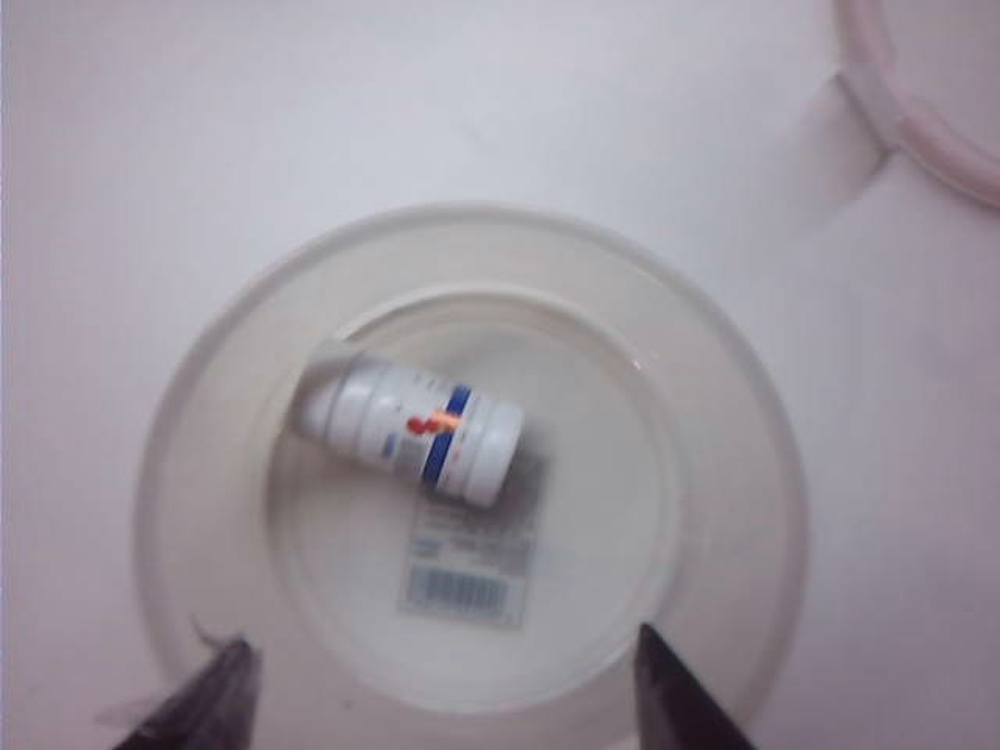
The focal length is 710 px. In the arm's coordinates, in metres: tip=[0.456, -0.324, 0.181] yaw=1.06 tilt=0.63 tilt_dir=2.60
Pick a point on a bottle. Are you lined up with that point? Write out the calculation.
Bottle: pixel (417, 425)
Spot straight below the gripper: (473, 544)
Gap right in the image ≈ -0.015 m
Gap up in the image ≈ 0.035 m
Image right, in the arm's axes = (cos(yaw), sin(yaw)) = (cos(1.06), sin(1.06)) = (0.489, 0.872)
Image up, in the arm's axes = (-sin(yaw), cos(yaw)) = (-0.872, 0.489)
Move = gap right × image right + gap up × image up = -0.015 × (0.489, 0.872) + 0.035 × (-0.872, 0.489) = (-0.038, 0.004) m
Target = tip + move = (0.456, -0.324) + (-0.038, 0.004) = (0.418, -0.320) m
Length of the move = √((-0.038)² + 0.004²) = 0.038 m
Lined up (within 0.02 m)? 0.038 ≥ 0.02, so no
